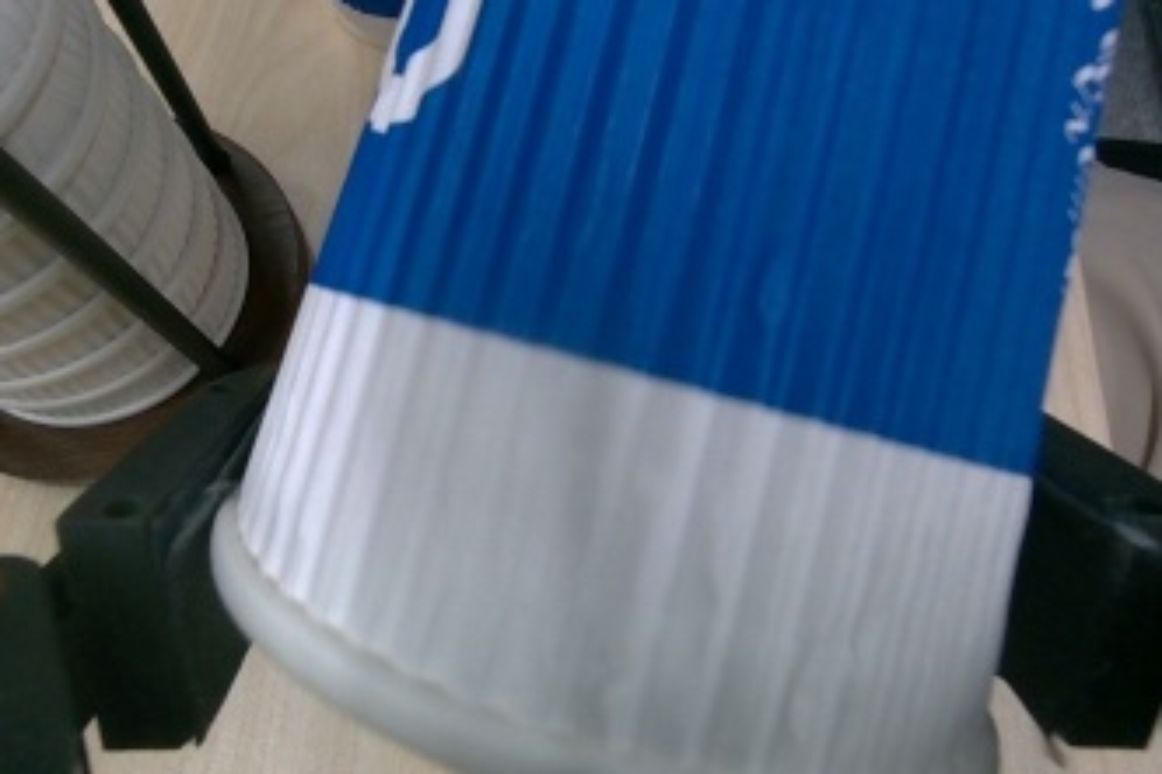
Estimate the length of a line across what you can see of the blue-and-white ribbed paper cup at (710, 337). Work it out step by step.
Physical size ≈ 5.7 cm
Edges: (317, 272), (1042, 393)
Apparent size = √((1042 - 317)² + (393 - 272)²) = 735 px
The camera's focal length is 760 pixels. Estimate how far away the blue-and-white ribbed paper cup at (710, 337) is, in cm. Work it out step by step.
Distance from the camera = focal length × physical size / apparent size = 760 × 5.7 / 735 = 5.9 cm
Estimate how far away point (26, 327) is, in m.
0.142
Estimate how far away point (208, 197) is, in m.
0.181
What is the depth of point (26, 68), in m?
0.113
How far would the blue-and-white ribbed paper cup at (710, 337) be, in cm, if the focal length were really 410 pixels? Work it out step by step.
Distance from the camera = focal length × physical size / apparent size = 410 × 5.7 / 735 = 3.2 cm
